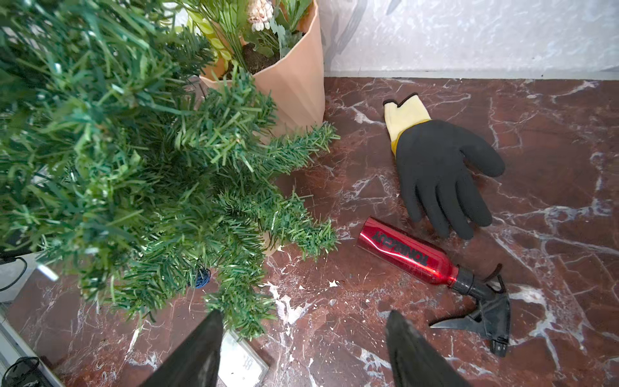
### Pixel (429, 353) is how far from the camera, in cm? A rough figure will do.
It's roughly 7 cm from the lens.

### What's the depth to pixel (197, 318), in cm? A rough figure will do.
Somewhere near 37 cm.

### Tell me the distance from the viewpoint to pixel (447, 283). Give it in cm. A rough figure will do.
Approximately 27 cm.

### What's the distance between pixel (429, 353) and pixel (184, 362), in cm? A rough figure will do.
approx 8 cm

### When you look at this picture and think about how far things are from the camera, which would you say is nearer, pixel (486, 242) or pixel (184, 362)?
That's pixel (184, 362).

